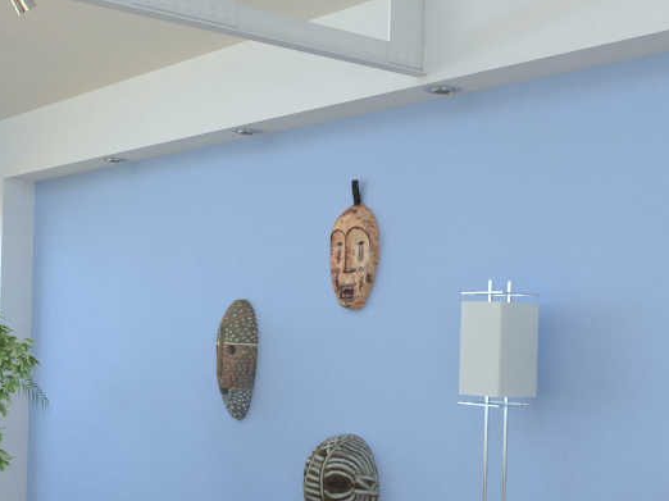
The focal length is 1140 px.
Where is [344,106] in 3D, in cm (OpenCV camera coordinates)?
(4, -54, 439)

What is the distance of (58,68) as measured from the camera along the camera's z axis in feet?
19.0

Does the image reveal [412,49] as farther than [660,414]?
Yes

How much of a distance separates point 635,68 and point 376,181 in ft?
3.98

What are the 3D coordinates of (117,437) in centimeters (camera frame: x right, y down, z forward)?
(-114, 98, 592)

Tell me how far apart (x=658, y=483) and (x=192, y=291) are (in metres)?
2.70

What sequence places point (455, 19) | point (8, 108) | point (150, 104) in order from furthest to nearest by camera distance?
point (8, 108) → point (150, 104) → point (455, 19)

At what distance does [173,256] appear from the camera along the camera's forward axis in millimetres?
5581

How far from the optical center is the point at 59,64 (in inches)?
226

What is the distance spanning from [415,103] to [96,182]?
256 cm

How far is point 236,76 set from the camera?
4.88 metres

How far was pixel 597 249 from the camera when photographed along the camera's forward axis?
358cm

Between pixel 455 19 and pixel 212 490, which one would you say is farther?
pixel 212 490

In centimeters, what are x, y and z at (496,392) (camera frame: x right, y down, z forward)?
(51, 44, 353)

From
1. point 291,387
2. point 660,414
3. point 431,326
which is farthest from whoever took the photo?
point 291,387

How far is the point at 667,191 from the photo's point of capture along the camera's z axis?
340 centimetres

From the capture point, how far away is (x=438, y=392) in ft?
13.4

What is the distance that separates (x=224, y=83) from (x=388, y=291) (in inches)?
49.8

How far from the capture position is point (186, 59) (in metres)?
5.20

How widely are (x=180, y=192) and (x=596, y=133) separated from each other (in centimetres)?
251

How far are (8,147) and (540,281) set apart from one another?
401cm

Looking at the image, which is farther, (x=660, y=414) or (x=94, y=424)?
(x=94, y=424)

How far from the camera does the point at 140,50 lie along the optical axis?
208 inches
